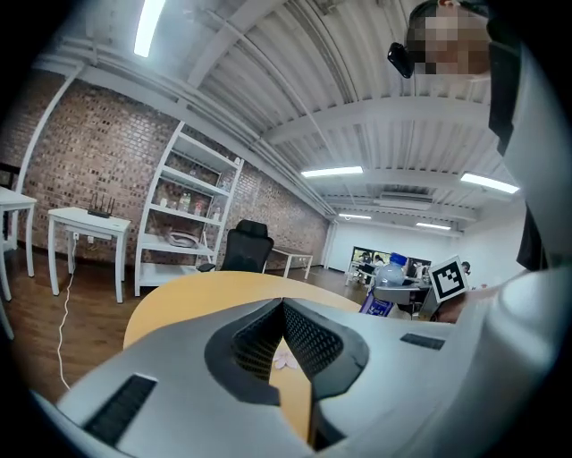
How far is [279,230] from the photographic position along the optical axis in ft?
11.341

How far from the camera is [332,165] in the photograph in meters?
2.786

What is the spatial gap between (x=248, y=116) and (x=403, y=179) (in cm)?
307.2

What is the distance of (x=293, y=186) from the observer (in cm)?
359.4

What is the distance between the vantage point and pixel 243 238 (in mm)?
1295

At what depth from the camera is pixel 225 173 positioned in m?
2.075

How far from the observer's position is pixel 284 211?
353.0cm

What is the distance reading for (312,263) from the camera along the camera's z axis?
541.2 cm

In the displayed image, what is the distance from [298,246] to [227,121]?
373.0 cm

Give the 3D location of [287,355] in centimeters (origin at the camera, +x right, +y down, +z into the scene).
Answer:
(0.6, 36.7, 30.9)

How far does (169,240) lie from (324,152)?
114.64 inches

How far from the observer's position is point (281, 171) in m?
2.848

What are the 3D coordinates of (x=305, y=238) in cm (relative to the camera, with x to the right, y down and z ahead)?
(68.8, 32.6, 461.4)

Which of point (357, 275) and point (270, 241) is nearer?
point (270, 241)

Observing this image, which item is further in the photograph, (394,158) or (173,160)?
(394,158)

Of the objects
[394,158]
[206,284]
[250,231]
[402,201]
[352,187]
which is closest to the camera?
[206,284]

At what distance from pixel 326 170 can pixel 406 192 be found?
249.2 centimetres

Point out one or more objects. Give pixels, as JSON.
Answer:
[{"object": "scrap", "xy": [284, 360]}]
